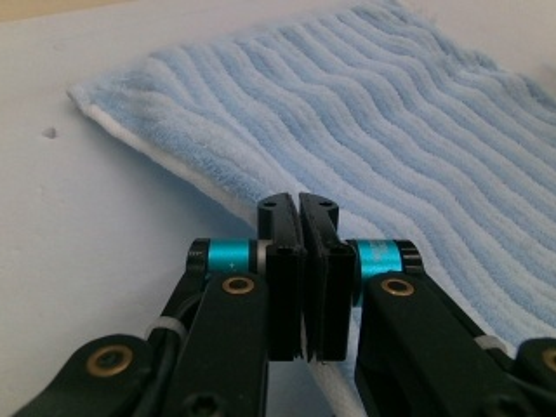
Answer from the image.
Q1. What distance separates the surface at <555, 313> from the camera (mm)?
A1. around 155 millimeters

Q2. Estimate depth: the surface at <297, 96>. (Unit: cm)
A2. around 20.7 centimeters

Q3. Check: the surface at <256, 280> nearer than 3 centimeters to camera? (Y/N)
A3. N

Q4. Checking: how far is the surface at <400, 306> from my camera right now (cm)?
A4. around 6.6 centimeters

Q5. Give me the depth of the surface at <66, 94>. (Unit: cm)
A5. around 17.3 centimeters

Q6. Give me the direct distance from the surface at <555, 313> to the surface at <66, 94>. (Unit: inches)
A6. around 9.1 inches

